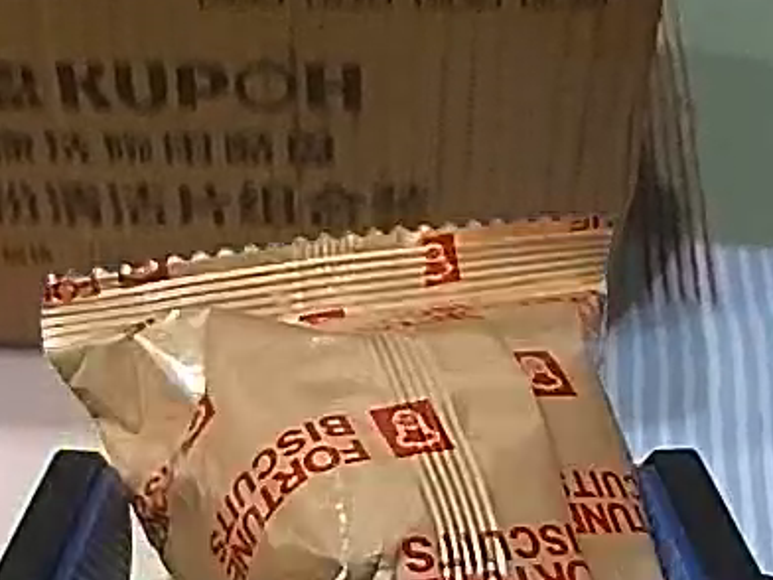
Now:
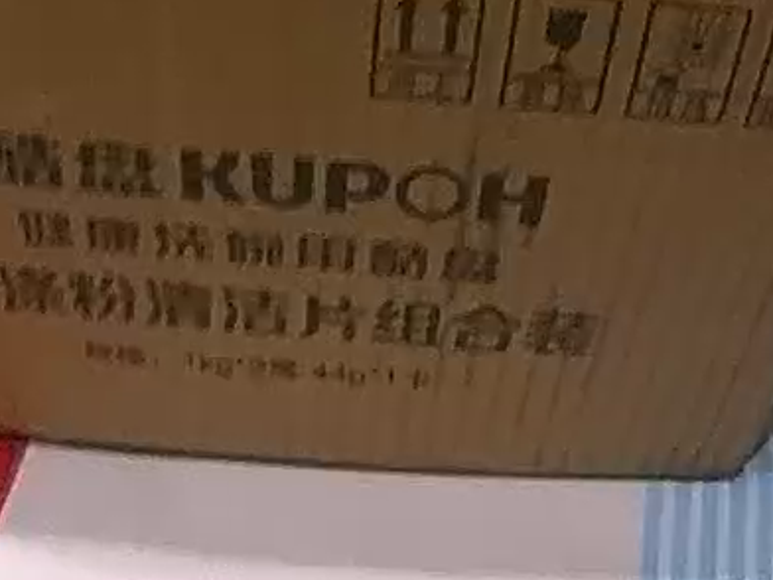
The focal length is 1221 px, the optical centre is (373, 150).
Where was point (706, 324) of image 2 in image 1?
[530, 190]
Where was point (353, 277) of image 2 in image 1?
[214, 167]
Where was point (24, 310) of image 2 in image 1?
out of view
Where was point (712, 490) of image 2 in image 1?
hidden
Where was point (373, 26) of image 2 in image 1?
out of view
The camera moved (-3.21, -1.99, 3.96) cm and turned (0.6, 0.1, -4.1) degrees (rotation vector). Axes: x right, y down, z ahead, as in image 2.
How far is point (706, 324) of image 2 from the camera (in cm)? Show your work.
In image 1: (530, 190)
Lens distortion: too large to triangulate
Depth by eye ≈ 23.4 cm
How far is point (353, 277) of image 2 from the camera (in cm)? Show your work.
In image 1: (214, 167)
Lens distortion: small
Corrected for the turn = (214, 167) rotated by (-0.6, -0.1, 4.1) degrees = (211, 168)
Shift in x = 211 − 353 = -142 px
Pixels from centre = 211 − 373 = -162 px
Depth = (focal length × move right − pixels from centre × move ahead) ÷ shift = (1221 × (-3.21) − (-162) × 3.96) ÷ (-142) = (-3919.41 − (-641.52)) ÷ (-142) = -3277.89 ÷ (-142) = 23.1 cm
